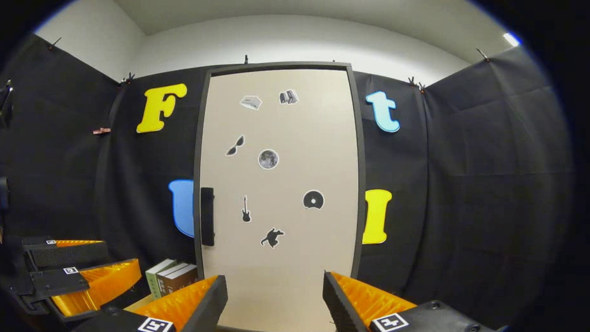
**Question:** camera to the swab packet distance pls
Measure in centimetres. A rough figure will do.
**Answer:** No swab packet in view, so I can't say.

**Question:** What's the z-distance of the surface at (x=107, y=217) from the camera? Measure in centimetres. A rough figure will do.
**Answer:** That's 77 cm.

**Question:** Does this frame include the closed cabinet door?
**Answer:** yes

